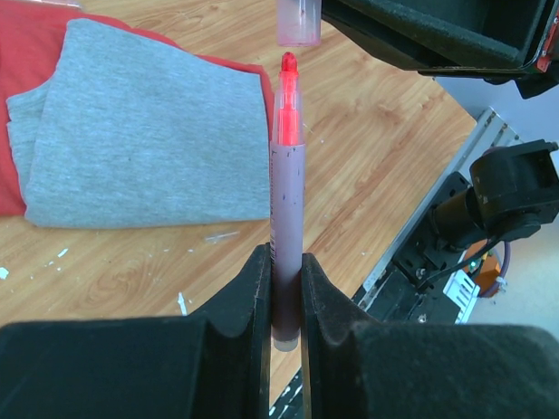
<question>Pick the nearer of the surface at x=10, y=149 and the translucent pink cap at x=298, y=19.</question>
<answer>Pretty sure it's the translucent pink cap at x=298, y=19.</answer>
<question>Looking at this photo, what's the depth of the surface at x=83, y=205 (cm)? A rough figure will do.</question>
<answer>The camera is 28 centimetres from the surface at x=83, y=205.</answer>
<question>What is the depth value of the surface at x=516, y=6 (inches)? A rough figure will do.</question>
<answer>It's about 4 inches away.</answer>
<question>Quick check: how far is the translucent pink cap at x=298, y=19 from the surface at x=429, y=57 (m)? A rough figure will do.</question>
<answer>Roughly 0.07 metres in a straight line.</answer>
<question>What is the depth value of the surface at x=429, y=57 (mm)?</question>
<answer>It's roughly 135 millimetres from the lens.</answer>
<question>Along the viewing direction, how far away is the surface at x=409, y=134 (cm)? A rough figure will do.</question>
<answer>Close to 51 centimetres.</answer>
